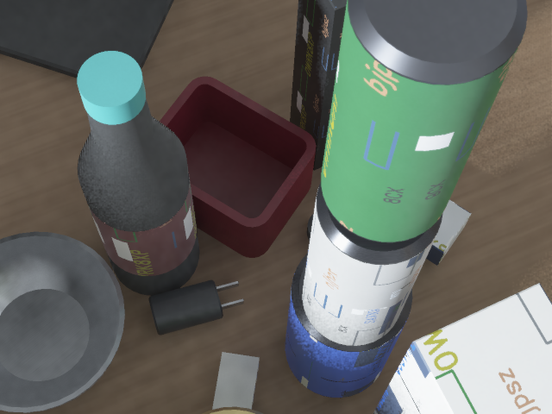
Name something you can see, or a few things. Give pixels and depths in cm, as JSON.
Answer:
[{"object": "bin", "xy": [240, 164], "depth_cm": 69.4}, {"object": "can", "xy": [411, 107], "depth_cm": 29.6}]

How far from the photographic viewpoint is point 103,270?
2.061 feet

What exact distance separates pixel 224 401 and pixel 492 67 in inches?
15.15

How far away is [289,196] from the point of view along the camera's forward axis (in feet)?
2.100

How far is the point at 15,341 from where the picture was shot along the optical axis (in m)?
0.640

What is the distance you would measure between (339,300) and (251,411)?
10.1cm

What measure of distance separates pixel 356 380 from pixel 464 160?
10.62 inches

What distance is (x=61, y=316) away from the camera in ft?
2.123

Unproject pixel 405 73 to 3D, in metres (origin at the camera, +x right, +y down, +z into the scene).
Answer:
(0.037, -0.038, 0.282)

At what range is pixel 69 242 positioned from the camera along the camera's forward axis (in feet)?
2.072

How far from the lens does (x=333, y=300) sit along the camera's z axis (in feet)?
1.515

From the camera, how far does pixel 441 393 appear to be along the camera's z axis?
1.380 ft

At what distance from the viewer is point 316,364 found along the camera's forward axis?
57.0cm

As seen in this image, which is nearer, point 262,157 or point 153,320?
point 153,320

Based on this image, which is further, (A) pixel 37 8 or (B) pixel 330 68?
(A) pixel 37 8

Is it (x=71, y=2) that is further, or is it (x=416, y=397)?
(x=71, y=2)

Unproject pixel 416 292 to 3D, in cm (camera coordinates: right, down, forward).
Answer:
(9.4, 5.7, 66.3)

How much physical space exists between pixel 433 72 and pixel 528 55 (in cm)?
48.5
